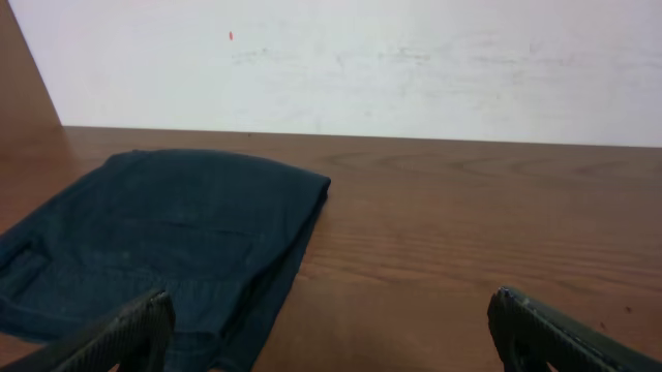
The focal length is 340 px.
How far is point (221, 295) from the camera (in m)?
0.26
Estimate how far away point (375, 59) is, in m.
0.53
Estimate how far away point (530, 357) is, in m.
0.08
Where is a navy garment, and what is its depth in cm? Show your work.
Position in the image: (184, 221)
Edges: (23, 220), (291, 282)
Apparent span = sqrt((291 - 23)^2 + (282 - 220)^2) = 275 px
Physical span ≈ 24.6 cm
Distance = focal length * physical span / apparent span = 340 * 24.6 / 275 = 30.4 cm
